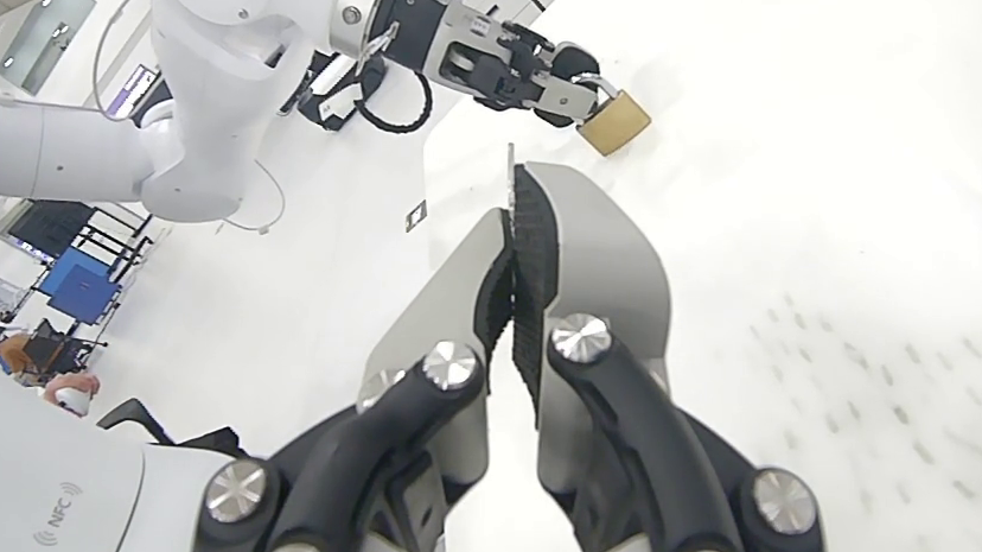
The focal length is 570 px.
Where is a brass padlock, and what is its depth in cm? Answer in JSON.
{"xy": [622, 116], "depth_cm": 40.5}
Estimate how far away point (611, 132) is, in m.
0.409
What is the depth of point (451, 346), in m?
0.089
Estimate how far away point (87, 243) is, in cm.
462.2
